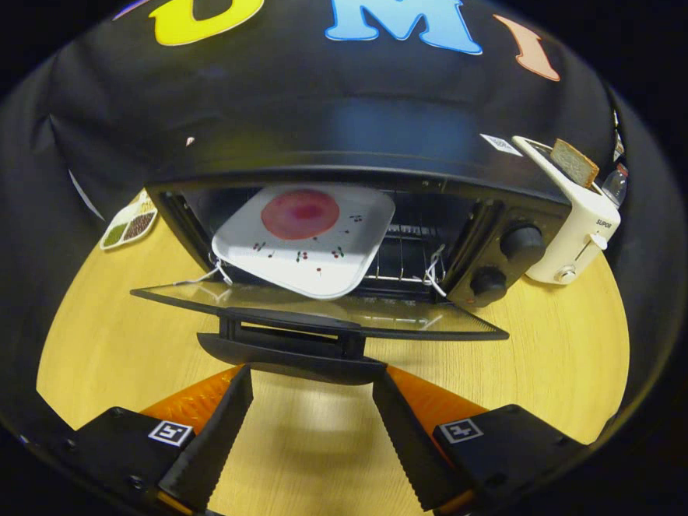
**Is the black toaster oven at column 356, row 138 nearer to the point the photo was taken from than the small divided dish at column 129, row 225? Yes or no?**
Yes

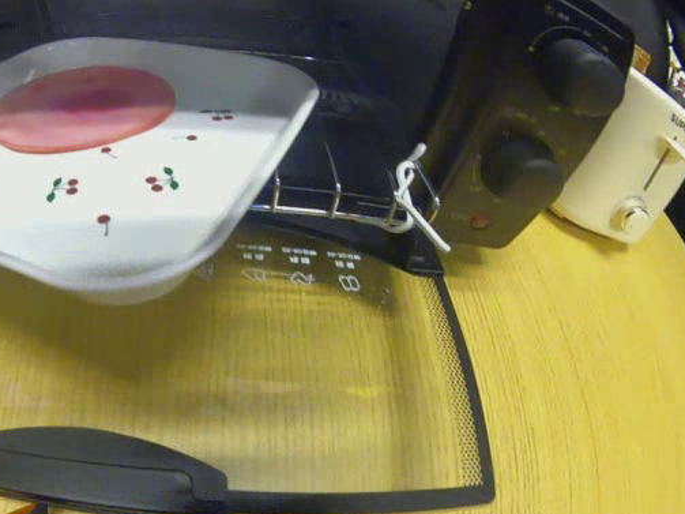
**Is point column 12, row 408 nearer to the point the photo was taken from than point column 26, row 311? Yes or no?**
Yes

